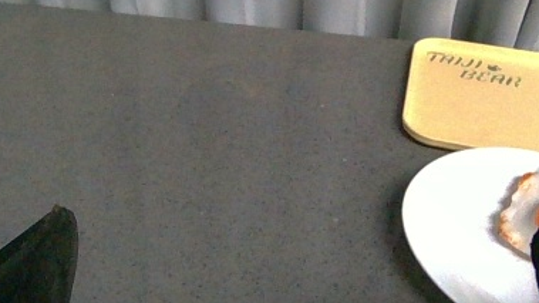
Does the plate near [464, 231] appear on the left or right relative to the tool tip? Tell me briefly. -> Right, as far as I can tell.
How far must the end effector move forward until its tips are level with the plate near [464, 231]? Tell me briefly. -> Around 251 mm forward.
